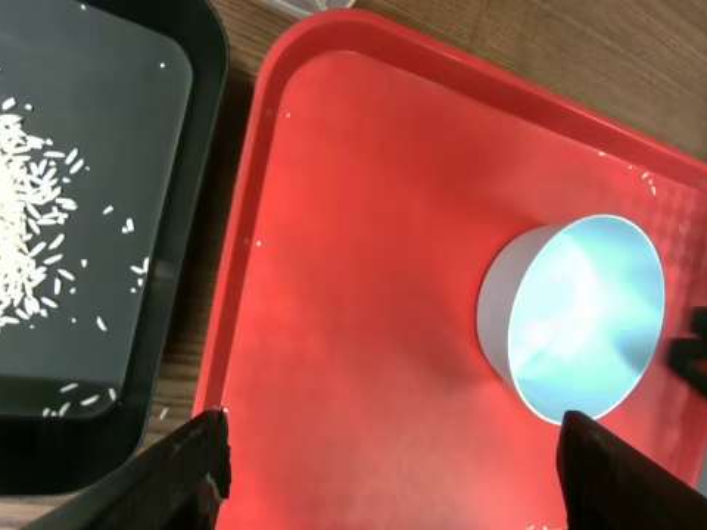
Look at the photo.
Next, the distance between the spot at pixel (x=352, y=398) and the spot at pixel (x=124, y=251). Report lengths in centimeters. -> around 13.2 cm
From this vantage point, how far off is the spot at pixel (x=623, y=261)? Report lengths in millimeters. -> around 281 mm
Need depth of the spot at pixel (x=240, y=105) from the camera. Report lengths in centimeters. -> around 21.6 cm
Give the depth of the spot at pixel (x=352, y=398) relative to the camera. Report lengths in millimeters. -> around 257 mm
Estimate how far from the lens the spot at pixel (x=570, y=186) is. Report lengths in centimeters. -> around 28.9 cm
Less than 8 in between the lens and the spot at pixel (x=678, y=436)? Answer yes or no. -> no
